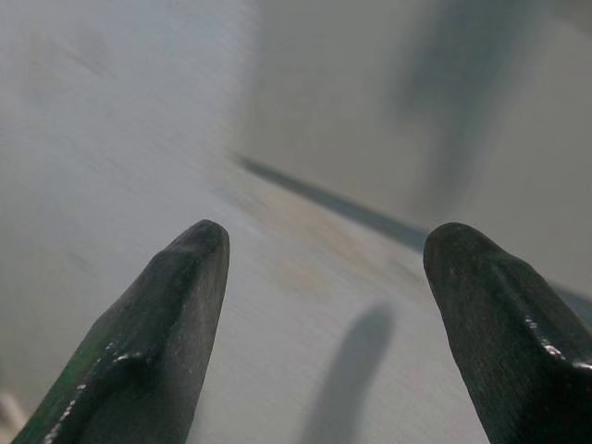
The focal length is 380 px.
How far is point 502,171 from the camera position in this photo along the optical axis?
0.115 metres

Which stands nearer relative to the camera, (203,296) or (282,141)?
(203,296)

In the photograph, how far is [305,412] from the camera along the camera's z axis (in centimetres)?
20.3

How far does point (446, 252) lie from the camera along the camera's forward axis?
3.54 inches

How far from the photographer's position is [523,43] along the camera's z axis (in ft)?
0.341

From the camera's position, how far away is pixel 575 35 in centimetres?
9.7

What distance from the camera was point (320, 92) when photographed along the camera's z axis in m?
0.141

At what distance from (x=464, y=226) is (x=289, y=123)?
86 mm

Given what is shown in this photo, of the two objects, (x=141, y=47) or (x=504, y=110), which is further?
(x=141, y=47)

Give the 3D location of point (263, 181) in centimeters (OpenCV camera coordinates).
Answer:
(-1.6, -1.7, 17.6)

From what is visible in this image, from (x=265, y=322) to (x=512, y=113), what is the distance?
15.0 centimetres

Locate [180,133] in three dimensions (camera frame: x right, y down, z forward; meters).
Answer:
(-0.063, -0.046, 0.205)

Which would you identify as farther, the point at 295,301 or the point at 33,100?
the point at 33,100

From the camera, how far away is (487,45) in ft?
0.359

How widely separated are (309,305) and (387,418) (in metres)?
0.061

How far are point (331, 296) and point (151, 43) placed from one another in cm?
16.2

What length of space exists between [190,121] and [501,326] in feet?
0.575

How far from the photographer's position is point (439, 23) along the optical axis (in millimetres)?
113

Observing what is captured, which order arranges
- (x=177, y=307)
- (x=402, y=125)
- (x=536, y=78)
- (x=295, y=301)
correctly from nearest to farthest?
(x=177, y=307)
(x=536, y=78)
(x=402, y=125)
(x=295, y=301)

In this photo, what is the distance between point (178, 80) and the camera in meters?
0.195

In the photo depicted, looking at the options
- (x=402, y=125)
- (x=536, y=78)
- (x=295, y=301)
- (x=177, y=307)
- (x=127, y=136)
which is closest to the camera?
(x=177, y=307)

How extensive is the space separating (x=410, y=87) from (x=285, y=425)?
19.4 centimetres

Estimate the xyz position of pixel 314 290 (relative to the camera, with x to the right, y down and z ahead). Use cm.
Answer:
(0.9, 3.4, 17.6)
